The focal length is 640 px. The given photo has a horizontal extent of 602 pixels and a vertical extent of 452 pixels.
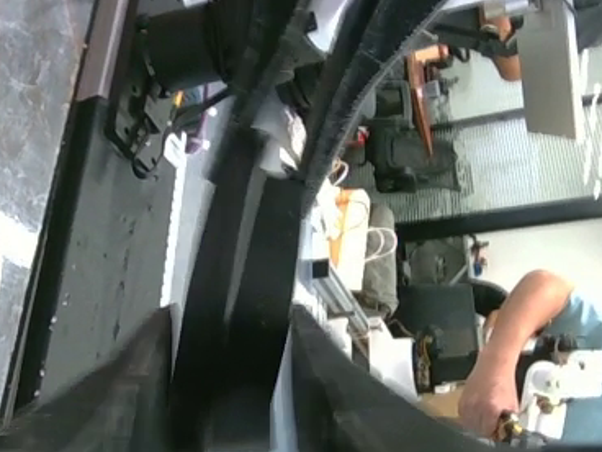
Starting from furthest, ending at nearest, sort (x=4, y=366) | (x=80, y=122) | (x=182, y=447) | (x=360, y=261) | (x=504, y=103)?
(x=504, y=103) → (x=360, y=261) → (x=80, y=122) → (x=4, y=366) → (x=182, y=447)

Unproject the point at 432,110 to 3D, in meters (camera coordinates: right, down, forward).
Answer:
(0.842, -0.747, 4.271)

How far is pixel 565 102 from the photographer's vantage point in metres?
1.06

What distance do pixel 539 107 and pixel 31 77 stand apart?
95.0 centimetres

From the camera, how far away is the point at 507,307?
124.7cm

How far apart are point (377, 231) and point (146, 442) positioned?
4.669 feet

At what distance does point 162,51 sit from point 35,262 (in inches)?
8.07

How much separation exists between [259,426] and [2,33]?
325 mm

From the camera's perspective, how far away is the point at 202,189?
59.6cm

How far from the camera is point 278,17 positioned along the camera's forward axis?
13.8 cm

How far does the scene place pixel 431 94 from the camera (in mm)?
4085

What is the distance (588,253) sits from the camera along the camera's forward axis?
4.15 metres

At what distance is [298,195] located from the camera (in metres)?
0.14

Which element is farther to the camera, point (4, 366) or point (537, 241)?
point (537, 241)

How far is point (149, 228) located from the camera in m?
0.49

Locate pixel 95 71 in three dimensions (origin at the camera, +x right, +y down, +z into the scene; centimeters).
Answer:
(-14.9, -11.2, 45.3)

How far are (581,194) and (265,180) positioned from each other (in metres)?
4.46

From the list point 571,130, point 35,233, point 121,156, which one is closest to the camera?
point 35,233

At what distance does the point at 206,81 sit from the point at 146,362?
0.42m

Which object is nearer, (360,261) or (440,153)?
(360,261)

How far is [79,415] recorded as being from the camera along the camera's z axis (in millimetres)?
81

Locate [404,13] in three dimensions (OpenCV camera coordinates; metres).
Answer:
(0.021, -0.044, 0.136)

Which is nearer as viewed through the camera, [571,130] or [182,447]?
[182,447]
